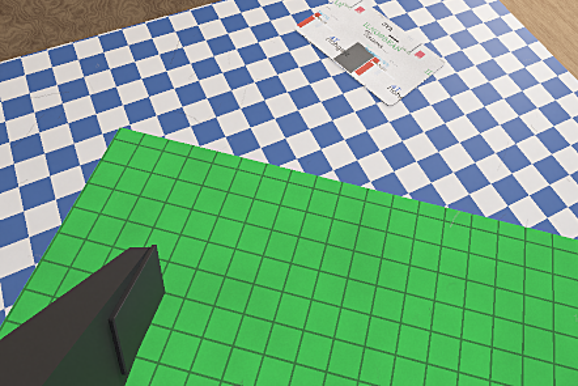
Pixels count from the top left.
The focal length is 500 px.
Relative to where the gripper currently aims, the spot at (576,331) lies 10.1 cm to the right and 10.2 cm down.
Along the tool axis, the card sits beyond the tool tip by 22.6 cm.
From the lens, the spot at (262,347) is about 21.3 cm away.
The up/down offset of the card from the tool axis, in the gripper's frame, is 0.2 cm up.
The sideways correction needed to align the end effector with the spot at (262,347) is 4.0 cm to the left.
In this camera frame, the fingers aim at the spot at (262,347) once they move down.
